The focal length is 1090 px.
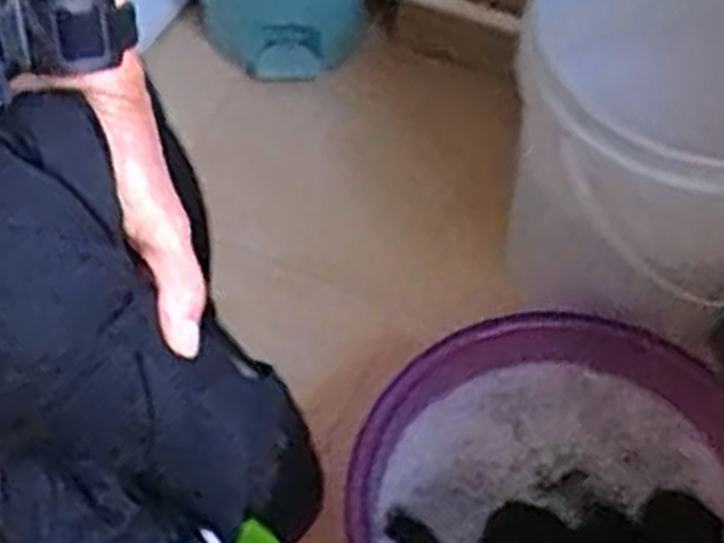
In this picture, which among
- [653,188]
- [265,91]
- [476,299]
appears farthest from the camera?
[265,91]

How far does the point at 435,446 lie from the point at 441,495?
46mm

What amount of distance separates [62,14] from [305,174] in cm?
78.7

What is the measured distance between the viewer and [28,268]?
460mm

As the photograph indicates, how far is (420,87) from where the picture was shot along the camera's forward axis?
1.232 metres

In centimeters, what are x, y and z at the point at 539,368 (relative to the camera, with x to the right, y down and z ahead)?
(16.5, 9.0, 100.3)

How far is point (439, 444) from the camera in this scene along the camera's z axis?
0.972m

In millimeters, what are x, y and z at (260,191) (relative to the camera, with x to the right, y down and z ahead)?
(-115, -90, 1252)

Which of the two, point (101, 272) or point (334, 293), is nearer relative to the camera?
point (101, 272)

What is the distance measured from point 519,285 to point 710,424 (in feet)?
0.778

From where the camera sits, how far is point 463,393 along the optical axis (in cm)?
99.8

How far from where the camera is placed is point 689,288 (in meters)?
0.948

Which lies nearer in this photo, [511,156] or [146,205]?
[146,205]

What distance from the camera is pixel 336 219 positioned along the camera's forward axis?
123.3 cm

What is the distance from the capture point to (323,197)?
48.97 inches

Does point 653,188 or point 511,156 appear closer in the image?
point 653,188

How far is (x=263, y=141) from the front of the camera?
1262mm

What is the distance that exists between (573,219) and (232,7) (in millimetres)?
482

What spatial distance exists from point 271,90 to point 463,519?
22.49 inches

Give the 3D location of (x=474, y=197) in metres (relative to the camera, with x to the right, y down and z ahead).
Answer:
(0.121, -0.080, 1.173)

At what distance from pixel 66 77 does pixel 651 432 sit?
2.186 ft

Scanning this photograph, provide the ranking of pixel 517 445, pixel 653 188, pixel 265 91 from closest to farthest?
pixel 653 188
pixel 517 445
pixel 265 91

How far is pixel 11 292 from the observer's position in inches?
18.19
